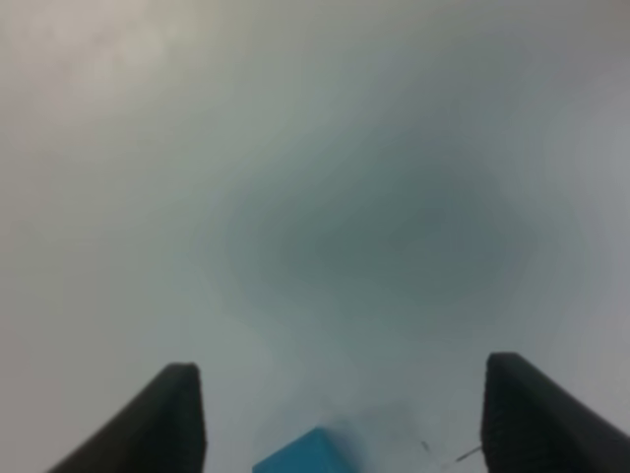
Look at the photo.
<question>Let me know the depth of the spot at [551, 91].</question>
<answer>24.5 centimeters</answer>
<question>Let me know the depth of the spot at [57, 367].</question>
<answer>25.9 centimeters</answer>
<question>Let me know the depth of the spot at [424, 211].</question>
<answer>25.5 centimeters</answer>
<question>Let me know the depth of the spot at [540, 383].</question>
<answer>10.2 centimeters</answer>
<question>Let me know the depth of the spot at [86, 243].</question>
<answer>24.4 centimeters</answer>
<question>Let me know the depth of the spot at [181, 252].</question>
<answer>24.9 centimeters</answer>
